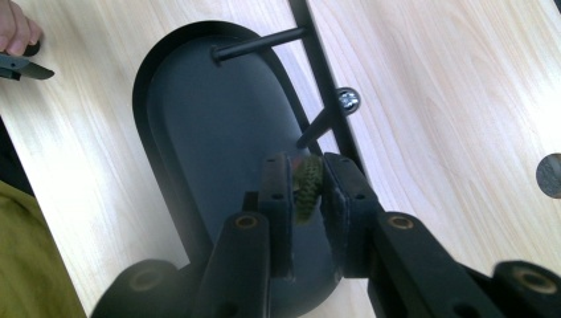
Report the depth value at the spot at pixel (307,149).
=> Approximately 30.1 cm.
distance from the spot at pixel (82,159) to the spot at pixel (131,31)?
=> Approximately 14.4 cm.
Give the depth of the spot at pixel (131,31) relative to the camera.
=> Approximately 30.1 cm.
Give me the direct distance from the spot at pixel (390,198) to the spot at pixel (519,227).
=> Approximately 14.5 cm.
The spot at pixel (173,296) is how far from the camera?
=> Approximately 5.2 cm.
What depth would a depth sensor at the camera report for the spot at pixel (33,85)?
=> Approximately 29.6 cm.
